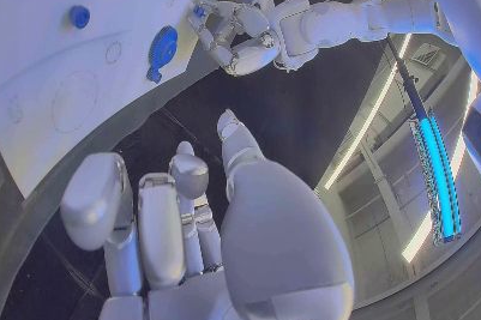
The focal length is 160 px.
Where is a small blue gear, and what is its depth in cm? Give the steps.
Location: (162, 49)
Edge pixels: (147, 78), (173, 28)
Size in the image = √((173 − 147)² + (78 − 28)²) = 56 px
Actual size ≈ 7.9 cm
Depth = focal length × actual size ÷ size in the image = 160 × 7.9 ÷ 56 = 22.6 cm
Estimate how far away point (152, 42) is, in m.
0.198
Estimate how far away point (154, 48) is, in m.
0.201
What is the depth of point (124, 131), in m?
0.271
